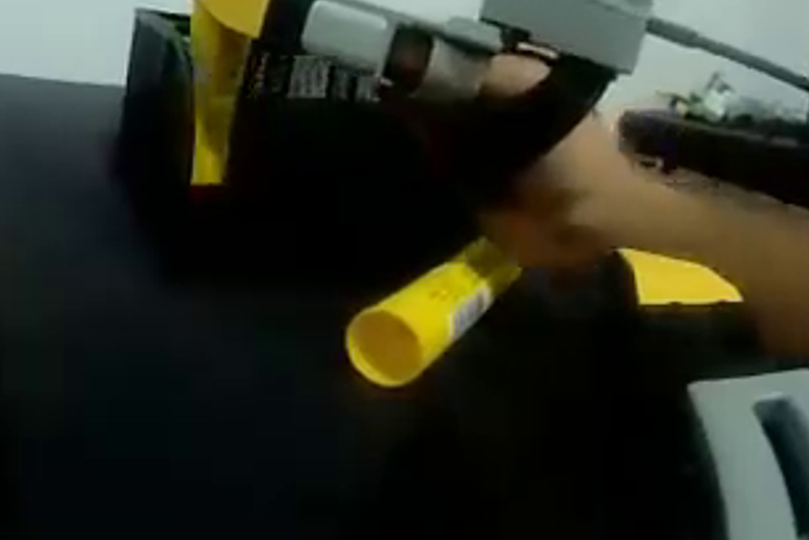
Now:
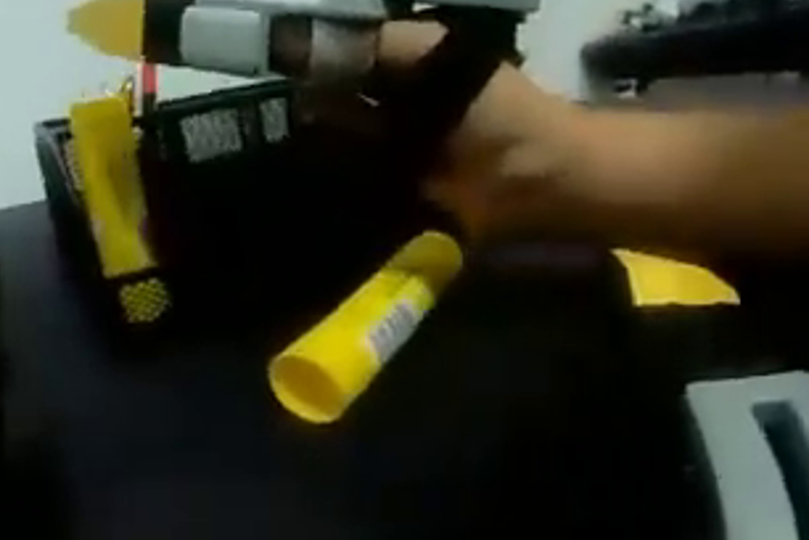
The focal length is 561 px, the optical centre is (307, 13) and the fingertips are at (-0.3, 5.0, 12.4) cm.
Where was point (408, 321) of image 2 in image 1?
[478, 310]
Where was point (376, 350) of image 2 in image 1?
[453, 328]
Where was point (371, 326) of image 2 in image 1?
[457, 305]
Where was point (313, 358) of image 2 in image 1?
[403, 322]
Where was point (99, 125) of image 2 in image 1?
[217, 30]
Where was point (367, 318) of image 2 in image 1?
[457, 295]
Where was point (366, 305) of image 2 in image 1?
[458, 283]
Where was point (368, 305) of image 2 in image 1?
[461, 284]
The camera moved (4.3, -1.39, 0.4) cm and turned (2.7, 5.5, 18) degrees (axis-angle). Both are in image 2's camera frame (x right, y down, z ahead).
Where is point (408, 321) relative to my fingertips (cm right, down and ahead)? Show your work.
In image 1: (478, 310)
Lens distortion: too large to triangulate
Estimated depth ≈ 18.1 cm
Right of the camera ≈ 3.7 cm
Down from the camera ≈ 11.3 cm
Offset = (right, down, depth) - fingertips = (3.7, 11.3, 18.1) - (-0.3, 5.0, 12.4) = (4.0, 6.3, 5.7) cm
Between the fingers? no
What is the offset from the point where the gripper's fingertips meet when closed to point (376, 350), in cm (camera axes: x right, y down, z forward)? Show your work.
In image 1: (453, 328)
Lens distortion: too large to triangulate
Estimated depth ≈ 16.1 cm
Right of the camera ≈ 2.3 cm
Down from the camera ≈ 11.2 cm
Offset = (right, down, depth) - fingertips = (2.3, 11.2, 16.1) - (-0.3, 5.0, 12.4) = (2.6, 6.2, 3.7) cm
Between the fingers? no
